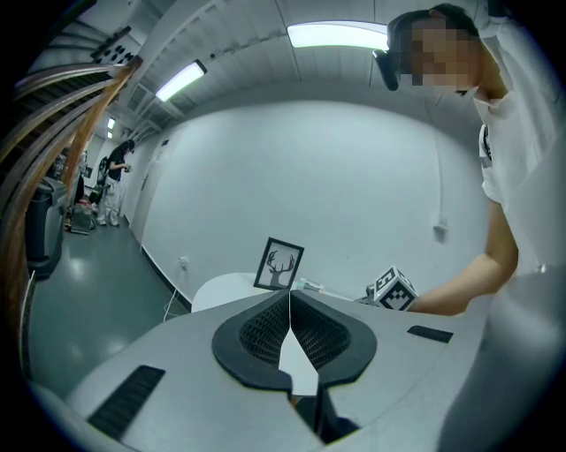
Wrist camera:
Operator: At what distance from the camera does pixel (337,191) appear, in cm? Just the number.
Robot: 77.1
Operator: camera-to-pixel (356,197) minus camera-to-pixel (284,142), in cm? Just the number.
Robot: -20.4
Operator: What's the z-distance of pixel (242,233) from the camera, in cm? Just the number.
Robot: 90.5
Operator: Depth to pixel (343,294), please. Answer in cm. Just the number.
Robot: 66.7
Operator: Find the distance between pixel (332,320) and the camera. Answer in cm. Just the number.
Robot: 6.4
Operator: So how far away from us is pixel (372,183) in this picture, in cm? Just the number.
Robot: 71.6
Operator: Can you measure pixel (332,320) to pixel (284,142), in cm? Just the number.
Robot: 111.5
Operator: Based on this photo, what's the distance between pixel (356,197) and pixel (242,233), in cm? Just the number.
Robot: 77.4
